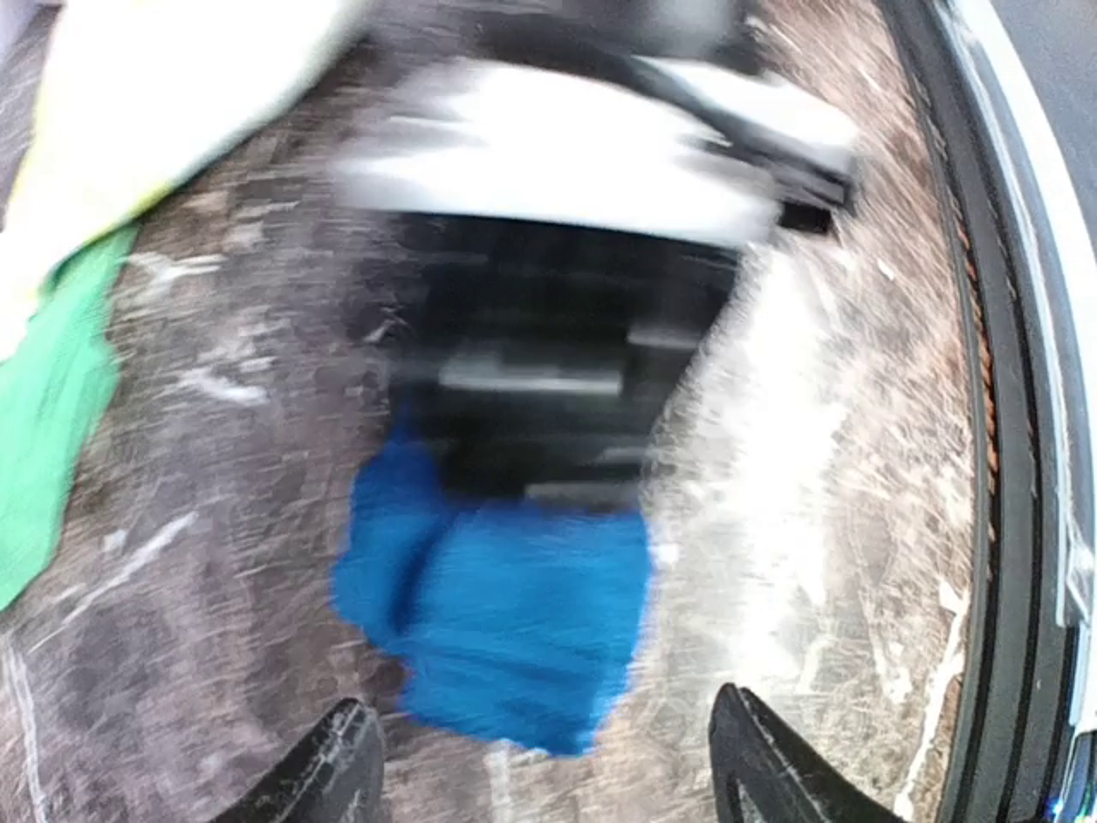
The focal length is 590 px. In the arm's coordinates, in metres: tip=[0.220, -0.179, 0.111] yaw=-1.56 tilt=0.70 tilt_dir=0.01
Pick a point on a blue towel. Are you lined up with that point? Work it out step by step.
Blue towel: at (508, 604)
Spot straight below the gripper: (547, 686)
Offset right in the picture ≈ -0.009 m
Offset up in the picture ≈ 0.020 m
Picture right, in the arm's axes = (cos(yaw), sin(yaw)) = (cos(-1.56), sin(-1.56)) = (0.011, -1.000)
Picture up, in the arm's axes = (-sin(yaw), cos(yaw)) = (1.000, 0.011)
Move = offset right · picture right + offset up · picture up = -0.009 · (0.011, -1.000) + 0.020 · (1.000, 0.011) = (0.020, 0.009) m
Target = tip + move = (0.220, -0.179) + (0.020, 0.009) = (0.240, -0.170) m
Length of the move = √(0.020² + 0.009²) = 0.022 m
Lined up (within 0.02 m)? 0.022 ≥ 0.02, so no
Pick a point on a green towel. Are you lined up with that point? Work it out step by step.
Green towel: at (59, 381)
Spot straight below the gripper: (547, 686)
Offset right in the picture ≈ -0.201 m
Offset up in the picture ≈ 0.094 m
Picture right, in the arm's axes = (cos(yaw), sin(yaw)) = (cos(-1.56), sin(-1.56)) = (0.011, -1.000)
Picture up, in the arm's axes = (-sin(yaw), cos(yaw)) = (1.000, 0.011)
Move = offset right · picture right + offset up · picture up = -0.201 · (0.011, -1.000) + 0.094 · (1.000, 0.011) = (0.092, 0.202) m
Target = tip + move = (0.220, -0.179) + (0.092, 0.202) = (0.312, 0.023) m
Length of the move = √(0.092² + 0.202²) = 0.222 m
Lined up (within 0.02 m)? 0.222 ≥ 0.02, so no
